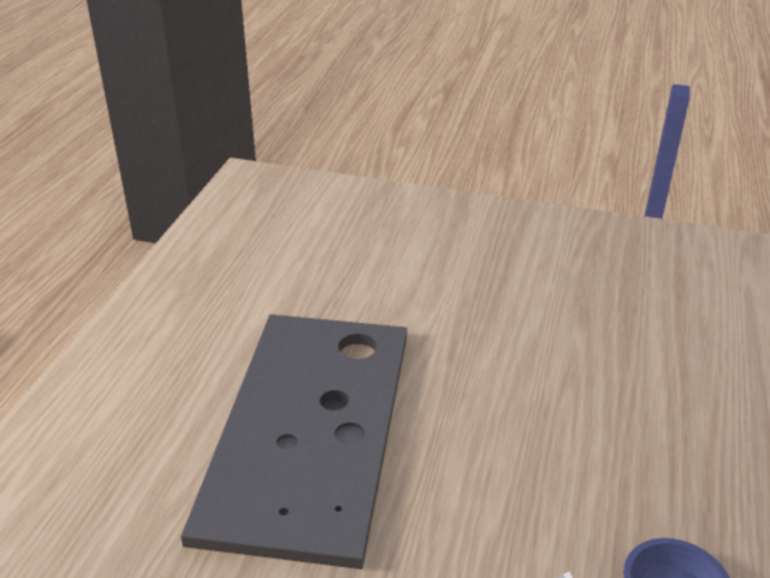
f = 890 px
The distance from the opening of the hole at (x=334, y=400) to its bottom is 9 millimeters.
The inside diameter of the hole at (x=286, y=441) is 14 millimeters.
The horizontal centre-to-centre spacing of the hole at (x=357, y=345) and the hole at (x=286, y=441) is 109 millimeters.
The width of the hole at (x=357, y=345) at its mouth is 29 millimeters.
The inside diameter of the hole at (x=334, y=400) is 21 millimeters.
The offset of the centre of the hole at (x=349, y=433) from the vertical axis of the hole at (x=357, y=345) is 91 millimeters.
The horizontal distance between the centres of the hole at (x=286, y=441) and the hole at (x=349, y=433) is 43 millimeters.
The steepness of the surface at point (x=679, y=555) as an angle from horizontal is 53°.
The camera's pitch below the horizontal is 37°.
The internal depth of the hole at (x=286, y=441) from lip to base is 3 millimeters.
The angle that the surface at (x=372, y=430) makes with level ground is 0°.
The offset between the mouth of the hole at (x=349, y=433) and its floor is 4 millimeters.
